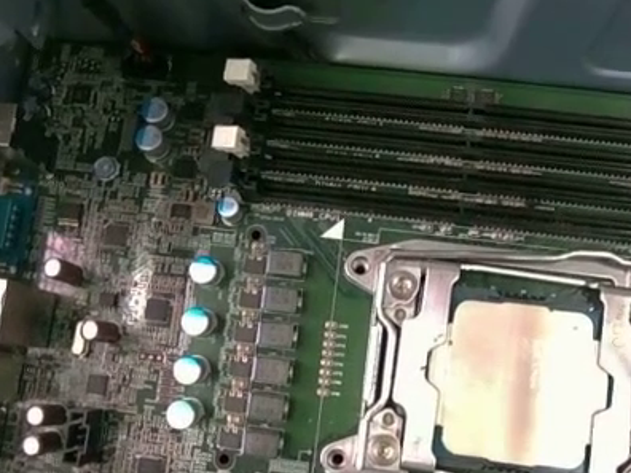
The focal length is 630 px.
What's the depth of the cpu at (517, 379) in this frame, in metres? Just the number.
0.17
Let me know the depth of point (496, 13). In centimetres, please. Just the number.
17
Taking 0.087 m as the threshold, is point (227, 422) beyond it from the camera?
yep
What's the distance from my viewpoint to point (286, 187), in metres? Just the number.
0.19
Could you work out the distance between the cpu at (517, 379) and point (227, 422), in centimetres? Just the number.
8
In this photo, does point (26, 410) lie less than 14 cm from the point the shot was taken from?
nope
